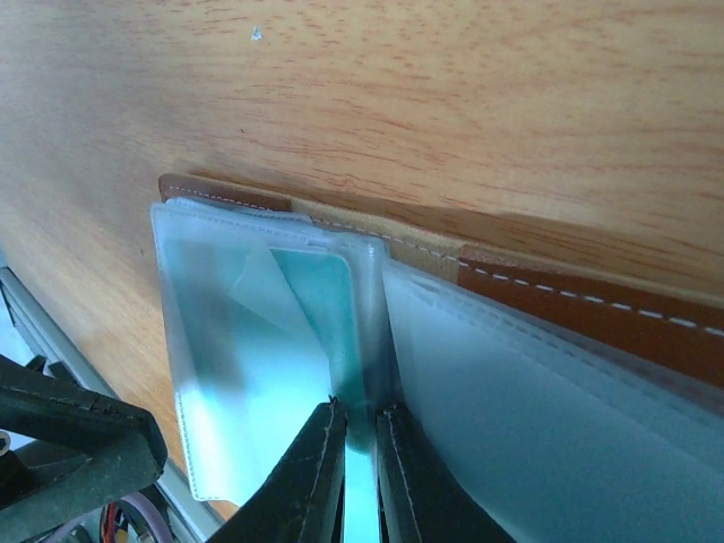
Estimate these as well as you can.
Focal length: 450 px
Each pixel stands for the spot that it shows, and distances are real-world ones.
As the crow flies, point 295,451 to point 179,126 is 3.8 inches.
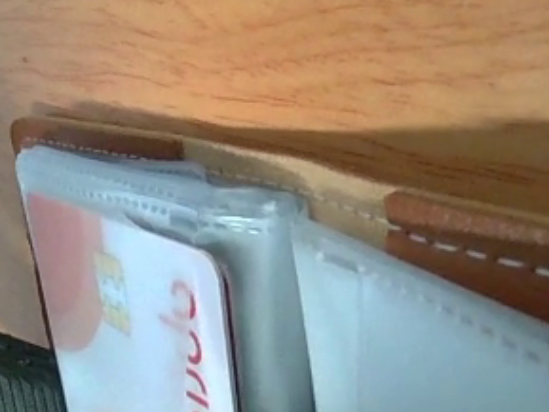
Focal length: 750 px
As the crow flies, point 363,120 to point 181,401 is 1.7 inches.
